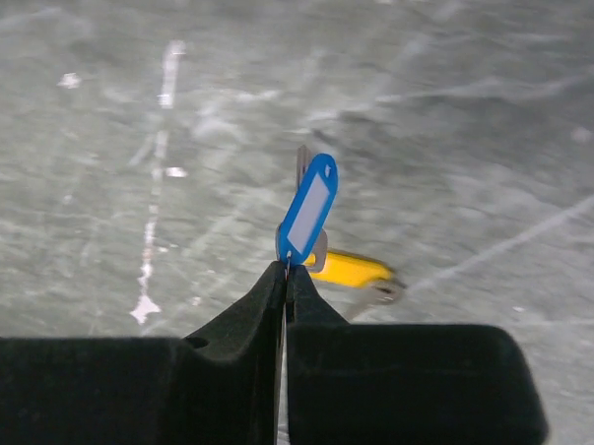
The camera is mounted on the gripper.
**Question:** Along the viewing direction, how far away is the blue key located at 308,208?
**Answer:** 0.145 m.

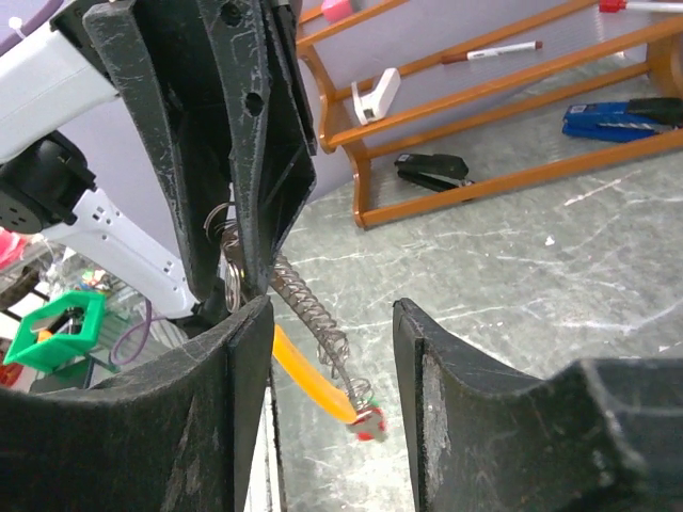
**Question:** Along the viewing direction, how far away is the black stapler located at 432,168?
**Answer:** 0.668 m.

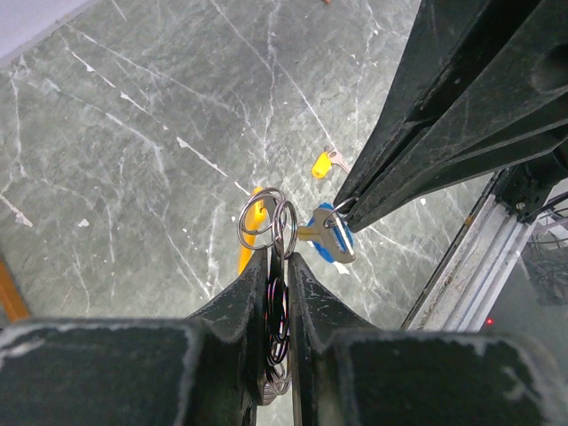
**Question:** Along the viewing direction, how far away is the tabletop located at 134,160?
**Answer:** 0.510 m.

